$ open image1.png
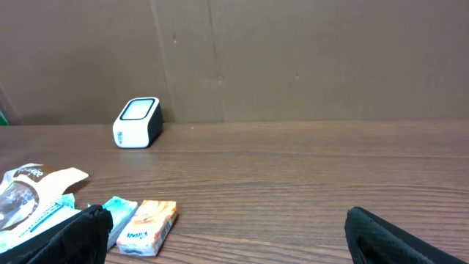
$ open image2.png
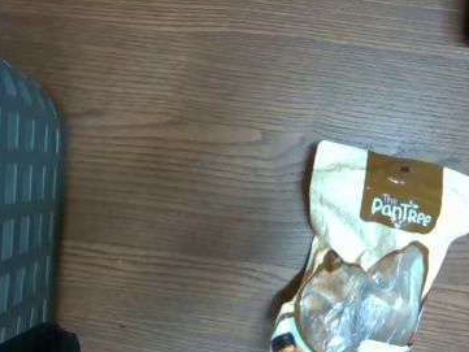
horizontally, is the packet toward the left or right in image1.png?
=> left
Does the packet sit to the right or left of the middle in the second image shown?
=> right
